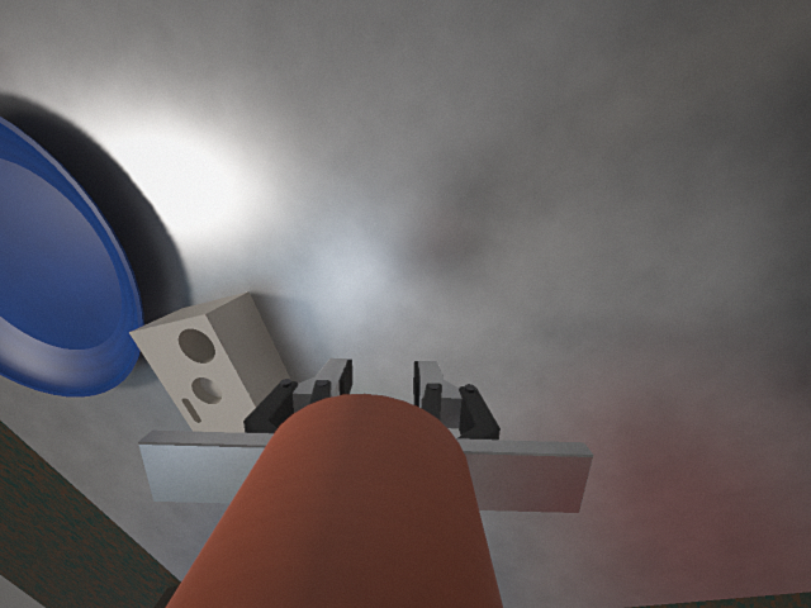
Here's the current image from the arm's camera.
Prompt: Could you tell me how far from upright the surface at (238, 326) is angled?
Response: 0 degrees

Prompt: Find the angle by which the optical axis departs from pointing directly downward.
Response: 23 degrees

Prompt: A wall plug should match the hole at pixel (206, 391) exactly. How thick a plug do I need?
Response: 2.6 centimeters

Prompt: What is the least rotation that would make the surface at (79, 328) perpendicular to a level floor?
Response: 90 degrees

